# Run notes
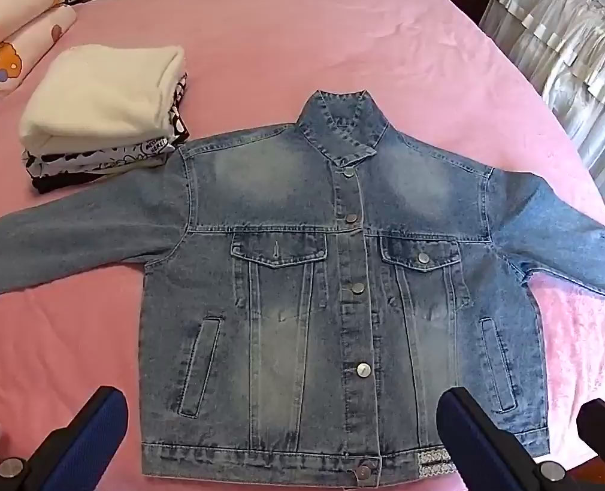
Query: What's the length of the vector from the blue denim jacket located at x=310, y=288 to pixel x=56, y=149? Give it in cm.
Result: Close to 47.1 cm.
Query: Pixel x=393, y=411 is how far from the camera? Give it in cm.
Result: Looks like 38.5 cm.
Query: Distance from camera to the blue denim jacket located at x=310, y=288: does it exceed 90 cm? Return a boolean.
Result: False
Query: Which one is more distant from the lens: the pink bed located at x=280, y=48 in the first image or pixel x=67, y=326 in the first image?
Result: The pink bed located at x=280, y=48 in the first image, I'd say.
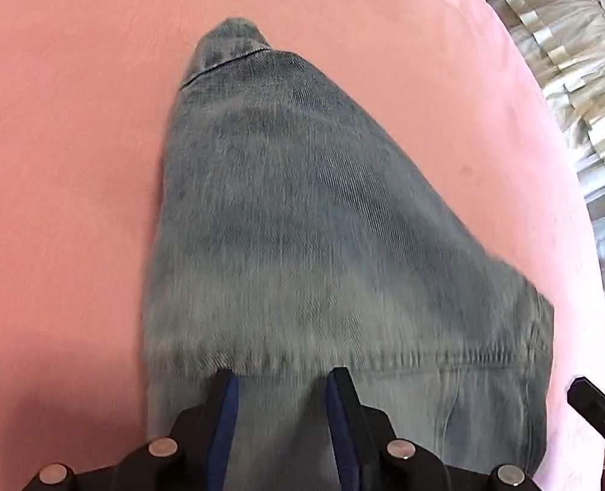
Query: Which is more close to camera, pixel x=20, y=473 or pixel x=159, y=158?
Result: The closer one is pixel x=20, y=473.
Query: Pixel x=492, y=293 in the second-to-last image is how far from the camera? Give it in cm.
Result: I'd say 46.3 cm.
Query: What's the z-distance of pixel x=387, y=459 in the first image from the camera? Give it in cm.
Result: Approximately 35.0 cm.
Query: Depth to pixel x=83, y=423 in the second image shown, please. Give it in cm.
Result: Approximately 11.4 cm.
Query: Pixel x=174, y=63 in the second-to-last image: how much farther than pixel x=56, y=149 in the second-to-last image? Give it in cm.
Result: Pixel x=174, y=63 in the second-to-last image sits 10.4 cm further back.
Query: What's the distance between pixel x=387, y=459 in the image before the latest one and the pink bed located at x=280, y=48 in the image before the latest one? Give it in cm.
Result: Best guess: 87.6 cm.
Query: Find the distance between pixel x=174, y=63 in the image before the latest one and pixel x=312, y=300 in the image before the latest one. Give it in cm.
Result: ~50.4 cm
